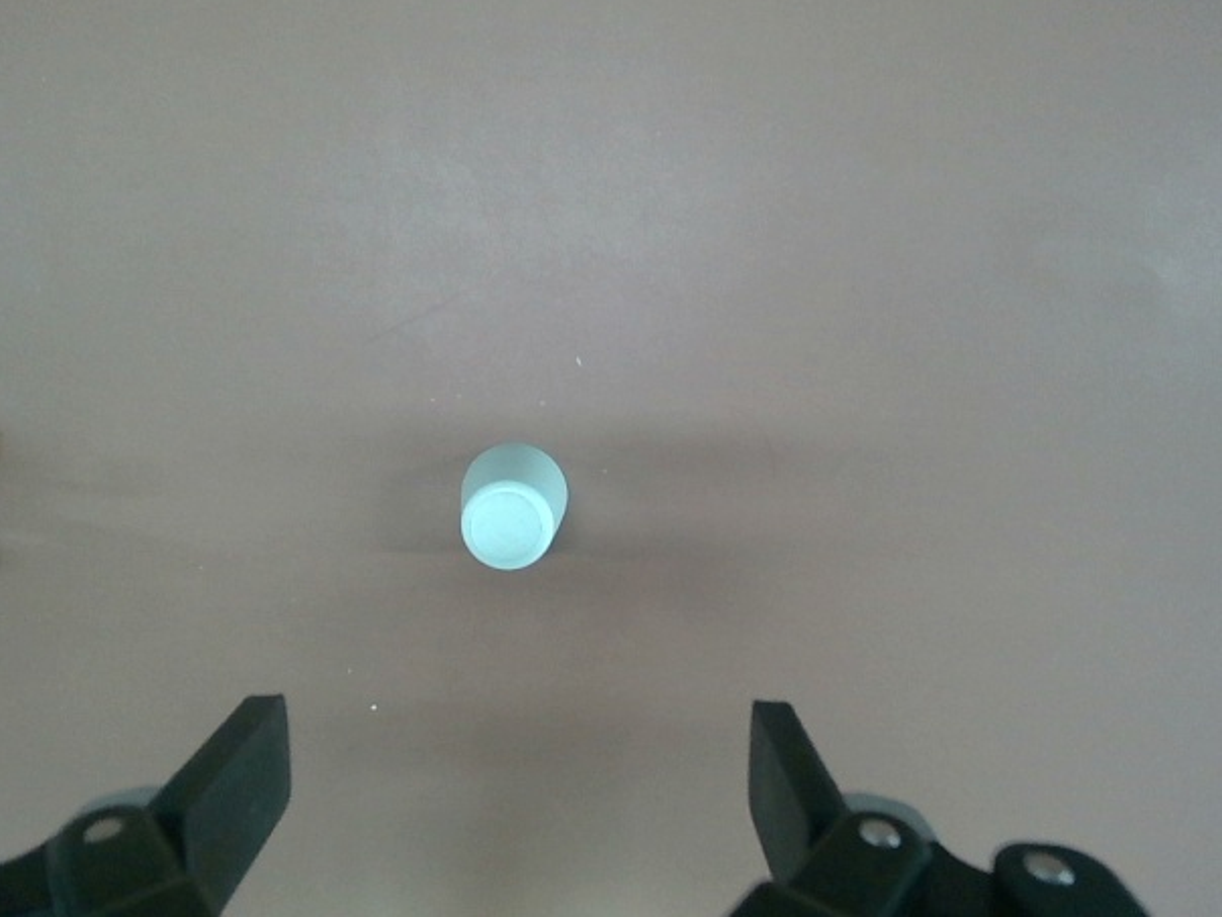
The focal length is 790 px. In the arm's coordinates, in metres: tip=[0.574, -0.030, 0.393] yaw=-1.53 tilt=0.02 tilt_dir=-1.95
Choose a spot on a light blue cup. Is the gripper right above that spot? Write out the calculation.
Light blue cup: at (514, 486)
Where the gripper would land: (547, 449)
Gap right in the picture ≈ -0.019 m
Gap up in the picture ≈ -0.010 m
Picture right, in the arm's axes = (cos(yaw), sin(yaw)) = (cos(-1.53), sin(-1.53)) = (0.041, -0.999)
Picture up, in the arm's axes = (-sin(yaw), cos(yaw)) = (0.999, 0.041)
Move = gap right × picture right + gap up × picture up = -0.019 × (0.041, -0.999) + (-0.010) × (0.999, 0.041) = (-0.011, 0.019) m
Target = tip + move = (0.574, -0.030) + (-0.011, 0.019) = (0.563, -0.011) m
Length of the move = √((-0.011)² + 0.019²) = 0.022 m
Lined up (within 0.02 m)? 0.022 ≥ 0.02, so no
